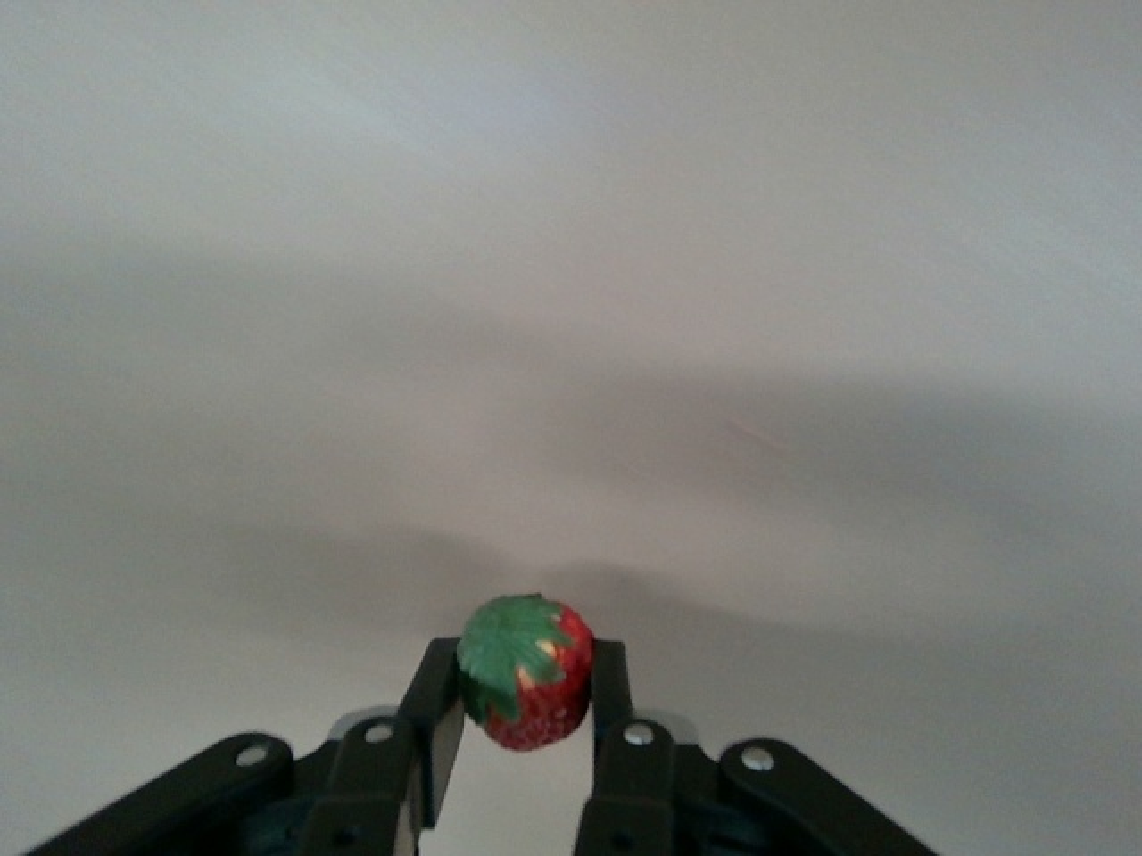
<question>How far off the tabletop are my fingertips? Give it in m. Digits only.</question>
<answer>0.044</answer>
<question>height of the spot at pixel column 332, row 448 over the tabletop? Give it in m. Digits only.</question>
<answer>0.000</answer>
